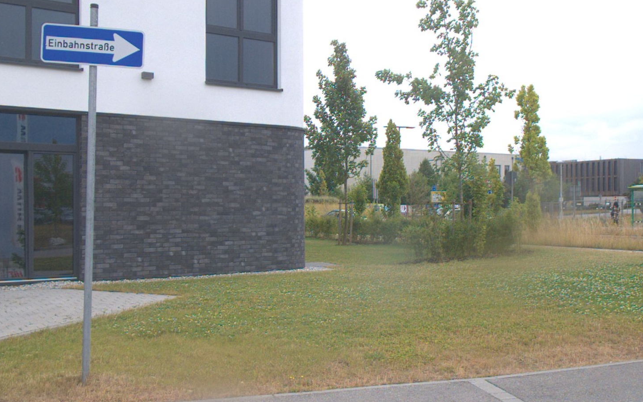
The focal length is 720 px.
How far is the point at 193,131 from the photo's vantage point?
45.3 feet

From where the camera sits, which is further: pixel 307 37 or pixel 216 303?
pixel 307 37

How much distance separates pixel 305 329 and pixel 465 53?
11914mm

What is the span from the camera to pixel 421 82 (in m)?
18.5

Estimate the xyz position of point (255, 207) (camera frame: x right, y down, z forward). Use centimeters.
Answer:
(-135, 13, 1460)

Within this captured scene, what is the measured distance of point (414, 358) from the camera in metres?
6.68

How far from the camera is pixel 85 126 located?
12.7 m

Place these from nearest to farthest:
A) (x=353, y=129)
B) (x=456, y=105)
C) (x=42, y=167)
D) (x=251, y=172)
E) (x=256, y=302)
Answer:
(x=256, y=302) → (x=42, y=167) → (x=251, y=172) → (x=456, y=105) → (x=353, y=129)

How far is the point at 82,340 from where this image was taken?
25.1 feet

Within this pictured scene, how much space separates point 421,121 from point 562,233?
35.5 feet

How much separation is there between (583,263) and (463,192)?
4.37 m

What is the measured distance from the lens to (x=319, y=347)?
7044 mm

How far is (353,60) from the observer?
981 inches

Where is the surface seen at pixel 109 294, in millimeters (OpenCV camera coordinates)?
(-3338, 1399, 11233)

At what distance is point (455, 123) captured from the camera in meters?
18.3

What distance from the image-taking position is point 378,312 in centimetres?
907

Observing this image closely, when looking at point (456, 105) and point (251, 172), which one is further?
point (456, 105)

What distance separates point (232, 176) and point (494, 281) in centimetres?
551

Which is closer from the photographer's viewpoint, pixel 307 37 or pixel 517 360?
pixel 517 360

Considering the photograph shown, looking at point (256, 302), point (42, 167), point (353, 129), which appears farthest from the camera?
point (353, 129)

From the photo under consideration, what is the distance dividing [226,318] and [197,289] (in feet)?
9.54

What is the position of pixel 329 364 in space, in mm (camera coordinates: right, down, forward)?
(68, 1396, 6433)

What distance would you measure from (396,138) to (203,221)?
26.3 meters
